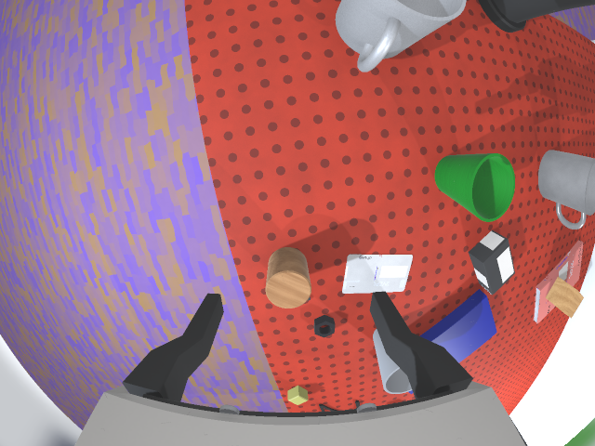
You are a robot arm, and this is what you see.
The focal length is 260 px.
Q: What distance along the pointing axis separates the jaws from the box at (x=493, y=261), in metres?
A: 0.137 m
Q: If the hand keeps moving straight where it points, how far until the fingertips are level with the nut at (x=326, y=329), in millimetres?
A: 158 mm
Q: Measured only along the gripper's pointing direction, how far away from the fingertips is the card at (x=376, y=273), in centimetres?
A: 16.5 cm
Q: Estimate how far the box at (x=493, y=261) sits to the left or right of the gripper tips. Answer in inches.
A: 10.2 in right
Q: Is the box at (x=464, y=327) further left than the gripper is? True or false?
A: false
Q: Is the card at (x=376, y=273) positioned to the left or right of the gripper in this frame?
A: right
